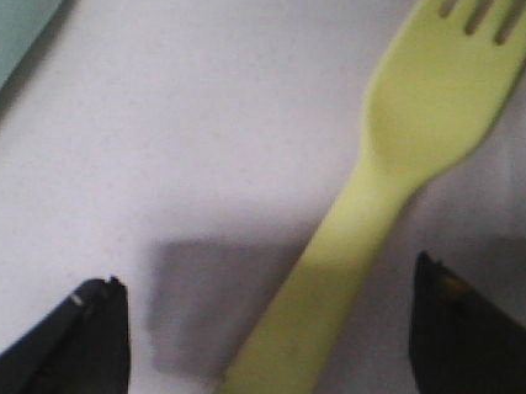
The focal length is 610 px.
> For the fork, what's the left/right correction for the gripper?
35 mm to the right.
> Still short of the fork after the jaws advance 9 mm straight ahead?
Yes.
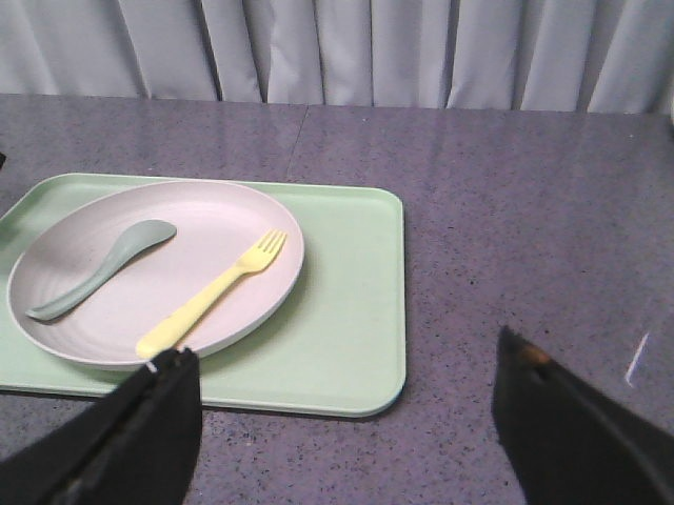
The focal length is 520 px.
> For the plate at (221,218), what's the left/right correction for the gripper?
113 mm to the left.
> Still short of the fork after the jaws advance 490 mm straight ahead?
No.
